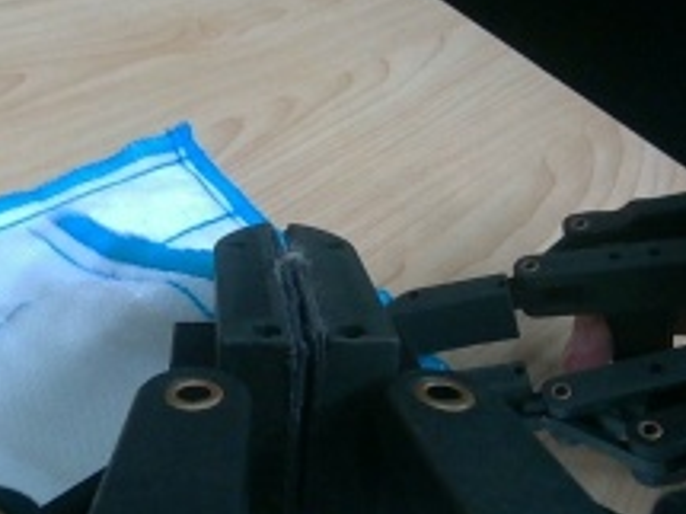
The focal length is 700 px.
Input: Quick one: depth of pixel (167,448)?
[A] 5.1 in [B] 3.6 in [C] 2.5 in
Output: [C]
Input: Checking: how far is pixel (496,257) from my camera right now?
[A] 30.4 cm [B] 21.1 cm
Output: [A]
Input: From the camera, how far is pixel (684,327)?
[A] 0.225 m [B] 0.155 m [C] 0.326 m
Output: [A]
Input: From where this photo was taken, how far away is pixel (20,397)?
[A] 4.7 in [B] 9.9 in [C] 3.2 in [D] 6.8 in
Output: [D]
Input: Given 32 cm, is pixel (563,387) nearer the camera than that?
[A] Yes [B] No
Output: [A]
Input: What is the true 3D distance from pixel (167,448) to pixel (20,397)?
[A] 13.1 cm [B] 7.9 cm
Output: [A]
